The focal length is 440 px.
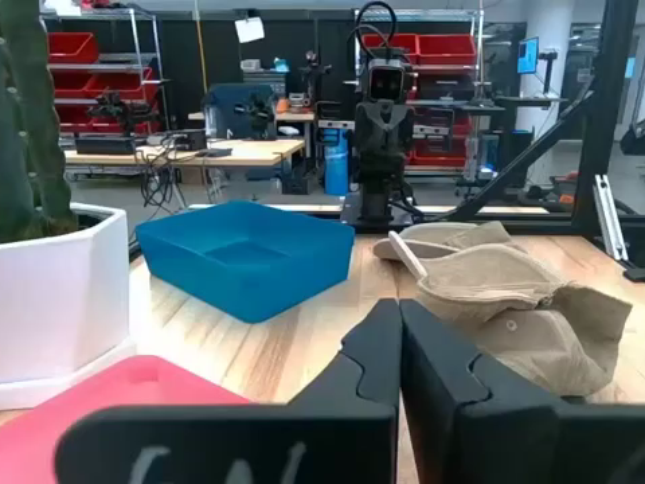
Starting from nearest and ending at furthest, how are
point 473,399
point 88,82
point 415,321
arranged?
point 473,399, point 415,321, point 88,82

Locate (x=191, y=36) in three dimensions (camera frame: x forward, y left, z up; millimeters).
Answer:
(4994, 1449, 2289)

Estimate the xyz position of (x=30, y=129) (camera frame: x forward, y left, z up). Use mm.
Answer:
(337, 214, 82)

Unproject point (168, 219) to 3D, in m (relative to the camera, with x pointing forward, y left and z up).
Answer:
(0.648, 0.220, 0.032)

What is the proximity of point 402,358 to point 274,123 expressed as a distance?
279.6 centimetres

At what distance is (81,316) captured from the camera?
36.8cm

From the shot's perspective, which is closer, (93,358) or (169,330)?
(93,358)

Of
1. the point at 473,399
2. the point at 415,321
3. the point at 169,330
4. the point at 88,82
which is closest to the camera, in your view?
the point at 473,399

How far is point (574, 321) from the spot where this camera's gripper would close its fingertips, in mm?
292

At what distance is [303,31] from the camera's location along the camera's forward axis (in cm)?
491.4

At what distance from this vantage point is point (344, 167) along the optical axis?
445.8 cm

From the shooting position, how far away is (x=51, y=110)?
1.178ft

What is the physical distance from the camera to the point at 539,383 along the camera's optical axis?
0.28 metres

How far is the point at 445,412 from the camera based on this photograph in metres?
0.06

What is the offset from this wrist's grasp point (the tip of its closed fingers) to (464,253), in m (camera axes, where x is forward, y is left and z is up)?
(0.374, -0.142, 0.007)

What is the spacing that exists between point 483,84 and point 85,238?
472.5 centimetres

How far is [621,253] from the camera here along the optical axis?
632 millimetres

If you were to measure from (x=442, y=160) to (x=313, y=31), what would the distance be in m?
2.04

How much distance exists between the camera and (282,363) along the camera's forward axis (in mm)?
413

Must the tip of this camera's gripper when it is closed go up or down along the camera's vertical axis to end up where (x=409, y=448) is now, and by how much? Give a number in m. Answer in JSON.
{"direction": "down", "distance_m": 0.107}

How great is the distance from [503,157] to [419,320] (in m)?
4.50

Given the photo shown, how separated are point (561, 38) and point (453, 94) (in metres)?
1.13

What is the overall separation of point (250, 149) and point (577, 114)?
5.856 feet

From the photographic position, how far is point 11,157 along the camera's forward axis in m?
0.34

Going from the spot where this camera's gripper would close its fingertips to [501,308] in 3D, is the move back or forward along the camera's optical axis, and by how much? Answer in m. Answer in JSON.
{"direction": "forward", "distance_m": 0.187}

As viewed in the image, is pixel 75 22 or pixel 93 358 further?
pixel 75 22

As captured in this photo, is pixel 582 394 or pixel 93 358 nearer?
pixel 582 394
